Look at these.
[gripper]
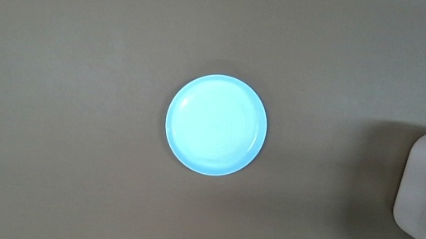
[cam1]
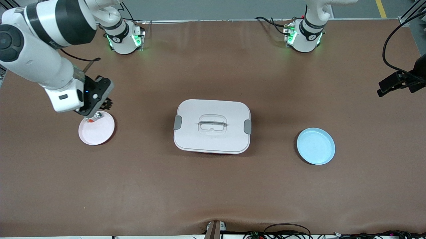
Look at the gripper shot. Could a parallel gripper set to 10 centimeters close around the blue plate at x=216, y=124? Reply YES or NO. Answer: NO
